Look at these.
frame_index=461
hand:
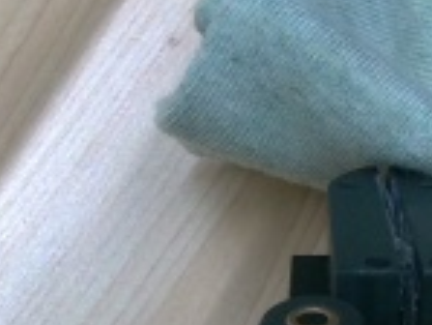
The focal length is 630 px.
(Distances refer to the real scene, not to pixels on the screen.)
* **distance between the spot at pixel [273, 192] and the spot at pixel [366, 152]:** 42mm
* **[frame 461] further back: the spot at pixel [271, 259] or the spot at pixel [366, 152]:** the spot at pixel [271, 259]
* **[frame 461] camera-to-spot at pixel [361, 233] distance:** 79mm
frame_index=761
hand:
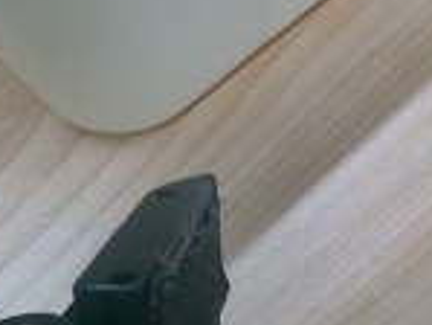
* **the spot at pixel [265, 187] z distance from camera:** 170mm
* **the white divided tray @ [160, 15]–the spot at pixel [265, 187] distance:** 51mm
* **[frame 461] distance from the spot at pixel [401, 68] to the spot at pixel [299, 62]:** 23mm
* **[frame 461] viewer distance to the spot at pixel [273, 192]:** 134mm
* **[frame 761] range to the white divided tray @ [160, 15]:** 147mm
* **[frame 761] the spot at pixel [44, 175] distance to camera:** 183mm
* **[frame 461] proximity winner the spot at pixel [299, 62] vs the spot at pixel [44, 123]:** the spot at pixel [299, 62]
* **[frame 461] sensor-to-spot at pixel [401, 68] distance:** 107mm
